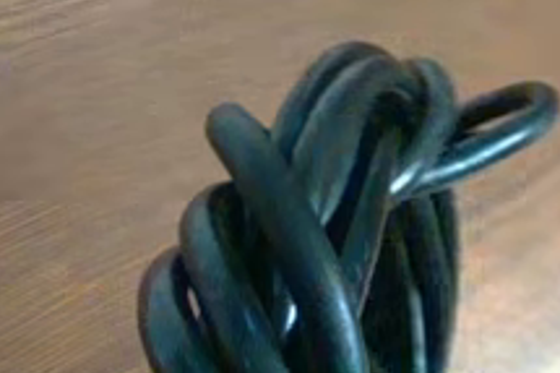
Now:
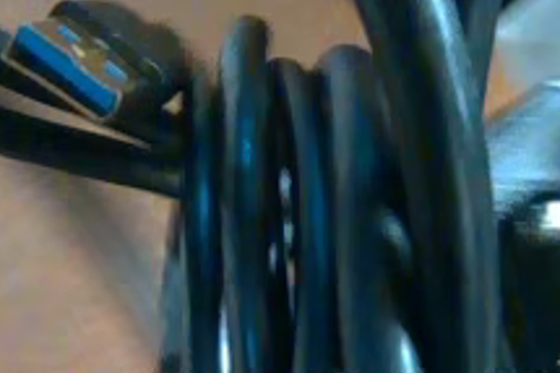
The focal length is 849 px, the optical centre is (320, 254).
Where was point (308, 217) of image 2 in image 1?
moved
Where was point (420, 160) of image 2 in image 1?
moved
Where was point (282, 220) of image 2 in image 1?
moved
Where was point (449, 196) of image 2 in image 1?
moved
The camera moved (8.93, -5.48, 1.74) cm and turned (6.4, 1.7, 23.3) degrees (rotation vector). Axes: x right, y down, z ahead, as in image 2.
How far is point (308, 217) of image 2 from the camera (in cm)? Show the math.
In image 1: it moved, so can't triangulate
Depth ≈ 8.1 cm
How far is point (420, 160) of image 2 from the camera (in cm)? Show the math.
In image 1: it moved, so can't triangulate
Depth ≈ 7.0 cm
